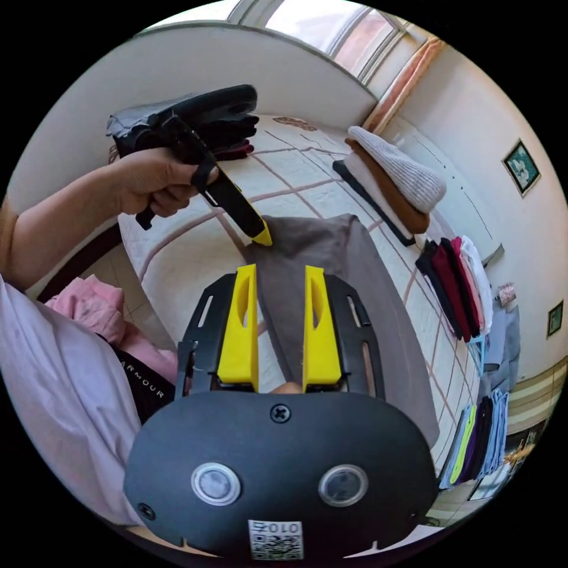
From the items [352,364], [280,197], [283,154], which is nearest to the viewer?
[352,364]

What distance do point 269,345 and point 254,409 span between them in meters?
0.15

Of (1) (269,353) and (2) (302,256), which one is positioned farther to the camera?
(2) (302,256)

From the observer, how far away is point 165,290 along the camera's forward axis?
0.648 ft

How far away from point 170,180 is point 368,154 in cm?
49.2

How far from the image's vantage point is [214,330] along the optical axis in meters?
0.08

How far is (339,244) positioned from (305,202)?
0.418 ft

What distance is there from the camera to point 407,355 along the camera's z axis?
0.851ft

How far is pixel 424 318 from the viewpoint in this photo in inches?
13.32

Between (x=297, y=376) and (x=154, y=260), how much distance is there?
10.05 inches

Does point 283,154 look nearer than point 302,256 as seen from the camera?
No

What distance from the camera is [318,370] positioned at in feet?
0.21

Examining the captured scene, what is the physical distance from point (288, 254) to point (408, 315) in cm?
29.5

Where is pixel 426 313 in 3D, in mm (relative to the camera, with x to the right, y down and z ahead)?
(391, 64, 351)

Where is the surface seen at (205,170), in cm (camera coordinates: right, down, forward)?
(-7.4, -11.2, 12.1)

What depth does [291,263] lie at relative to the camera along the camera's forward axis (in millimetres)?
237

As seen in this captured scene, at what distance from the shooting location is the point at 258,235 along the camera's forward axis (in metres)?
0.20

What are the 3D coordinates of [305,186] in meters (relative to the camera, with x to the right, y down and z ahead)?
(0.051, -0.252, 0.354)

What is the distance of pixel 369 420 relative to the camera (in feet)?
0.14

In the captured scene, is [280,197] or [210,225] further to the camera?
[280,197]

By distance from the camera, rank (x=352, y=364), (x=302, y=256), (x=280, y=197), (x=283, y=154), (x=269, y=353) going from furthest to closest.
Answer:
(x=283, y=154) → (x=280, y=197) → (x=302, y=256) → (x=269, y=353) → (x=352, y=364)

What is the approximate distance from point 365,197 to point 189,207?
0.48 metres

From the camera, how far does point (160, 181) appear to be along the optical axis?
0.377ft
